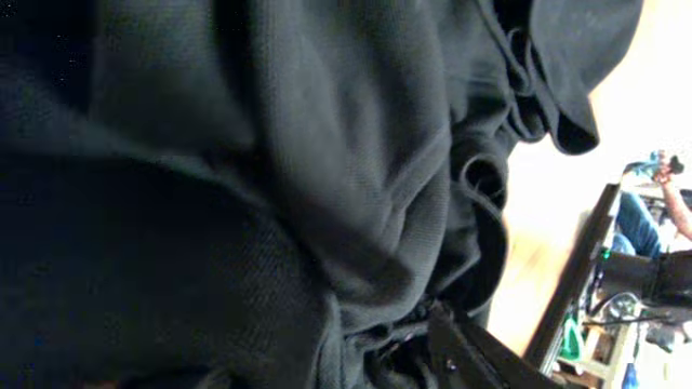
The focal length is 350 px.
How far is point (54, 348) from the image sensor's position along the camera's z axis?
7.4cm

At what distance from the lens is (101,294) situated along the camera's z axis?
0.251 feet

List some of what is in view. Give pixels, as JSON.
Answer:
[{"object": "black T-shirt", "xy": [323, 162]}]

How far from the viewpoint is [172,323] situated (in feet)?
0.26

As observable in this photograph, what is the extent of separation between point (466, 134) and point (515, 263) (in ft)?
0.72

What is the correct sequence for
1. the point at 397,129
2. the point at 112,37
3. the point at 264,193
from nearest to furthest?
1. the point at 112,37
2. the point at 264,193
3. the point at 397,129

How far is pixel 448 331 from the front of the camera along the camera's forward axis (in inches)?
3.10

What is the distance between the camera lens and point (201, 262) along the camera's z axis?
84 mm

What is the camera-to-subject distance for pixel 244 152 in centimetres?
9.1

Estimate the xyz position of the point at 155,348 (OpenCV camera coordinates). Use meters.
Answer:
(-0.043, 0.034, 0.078)

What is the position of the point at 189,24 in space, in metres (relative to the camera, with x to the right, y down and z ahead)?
(-0.034, -0.037, 0.075)

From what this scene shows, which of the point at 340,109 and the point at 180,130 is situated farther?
the point at 340,109

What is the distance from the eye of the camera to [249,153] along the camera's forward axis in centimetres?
9.1

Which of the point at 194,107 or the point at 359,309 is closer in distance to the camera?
the point at 194,107

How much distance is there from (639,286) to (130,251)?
63.6cm

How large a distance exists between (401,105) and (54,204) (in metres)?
0.10

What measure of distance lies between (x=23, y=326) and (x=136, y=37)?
0.06 metres

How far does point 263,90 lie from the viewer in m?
0.09
